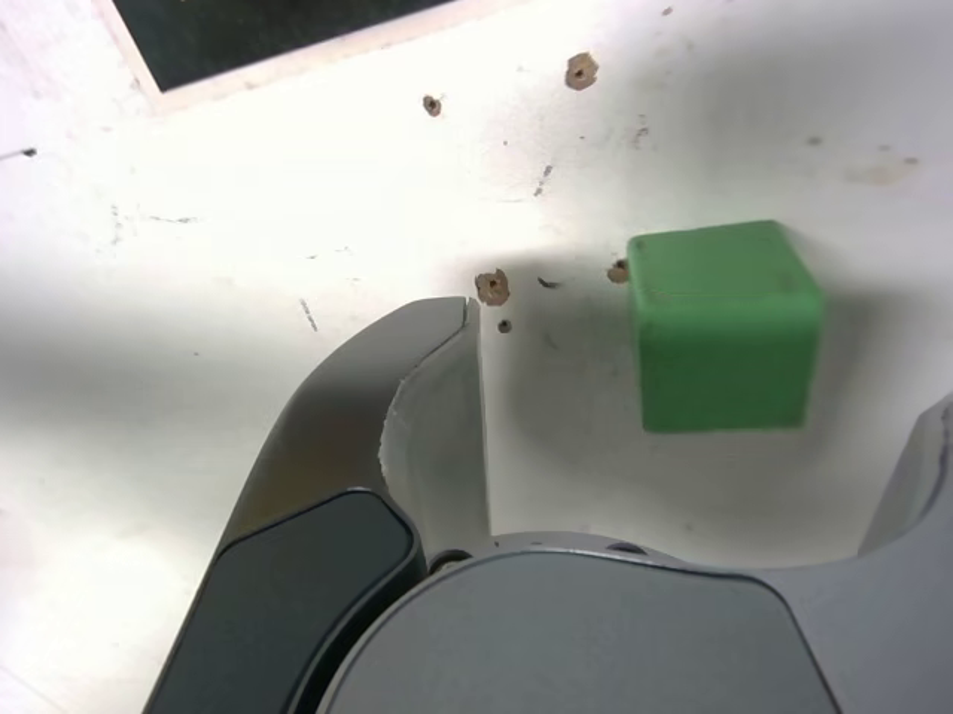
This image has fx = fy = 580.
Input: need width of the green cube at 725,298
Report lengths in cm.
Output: 3.9 centimeters
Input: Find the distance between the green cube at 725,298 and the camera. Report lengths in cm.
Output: 12.9 centimeters
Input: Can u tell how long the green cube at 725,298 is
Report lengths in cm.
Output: 5.4 centimeters
